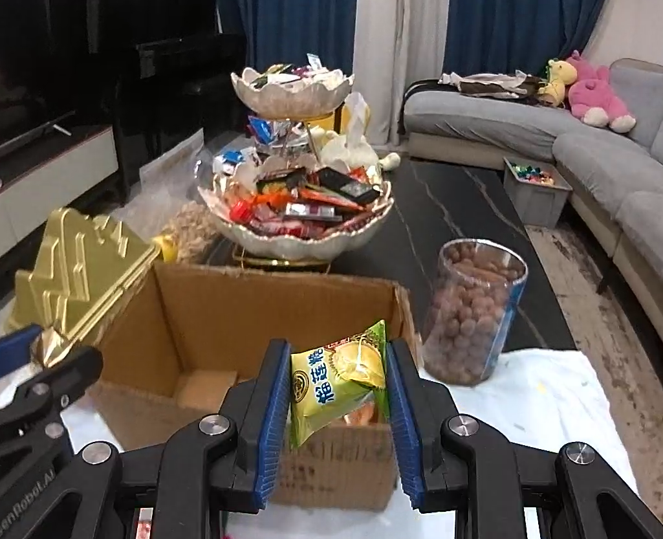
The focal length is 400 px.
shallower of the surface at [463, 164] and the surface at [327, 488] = The surface at [327, 488].
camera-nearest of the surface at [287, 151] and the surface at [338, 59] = The surface at [287, 151].
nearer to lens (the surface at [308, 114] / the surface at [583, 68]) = The surface at [308, 114].
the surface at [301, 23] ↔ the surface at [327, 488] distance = 2.59 meters.
